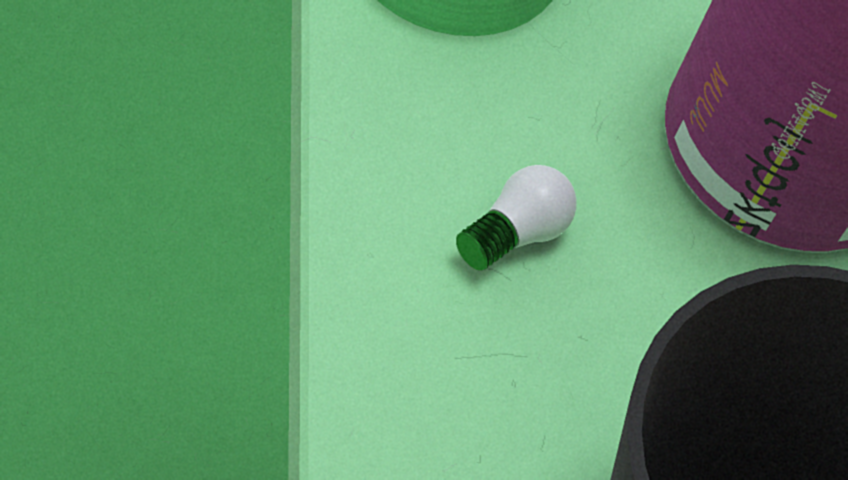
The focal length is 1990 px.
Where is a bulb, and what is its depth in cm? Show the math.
Pixel: (520, 216)
Endpoints: (456, 240), (572, 188)
Size in pixels = sqrt((572 - 456)^2 + (240 - 188)^2) = 127 px
True size ≈ 3.4 cm
Depth = focal length * true size / size in pixels = 1990 * 3.4 / 127 = 53.3 cm
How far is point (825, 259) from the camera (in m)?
0.55
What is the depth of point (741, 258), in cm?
54.1
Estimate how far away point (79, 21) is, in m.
1.56
